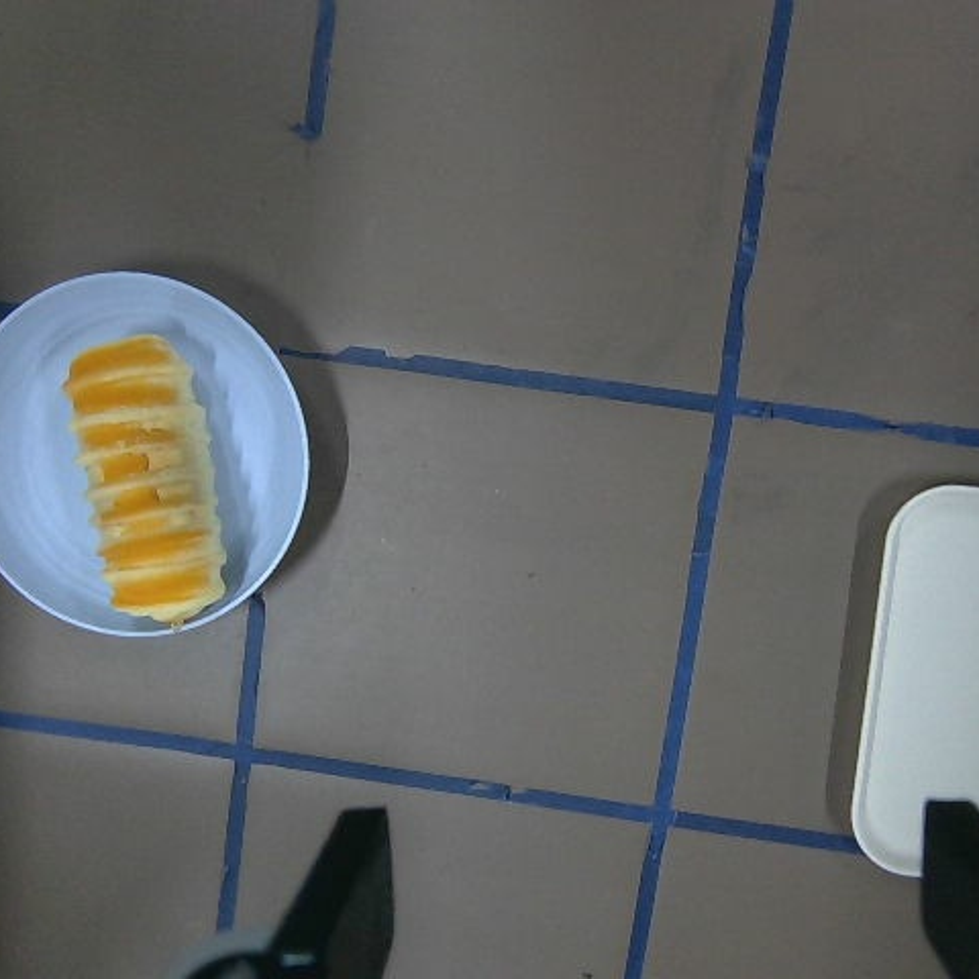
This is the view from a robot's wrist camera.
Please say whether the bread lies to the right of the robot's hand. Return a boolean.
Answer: False
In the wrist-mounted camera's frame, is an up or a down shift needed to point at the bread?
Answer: Up
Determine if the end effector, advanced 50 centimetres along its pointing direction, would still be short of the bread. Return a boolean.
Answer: False
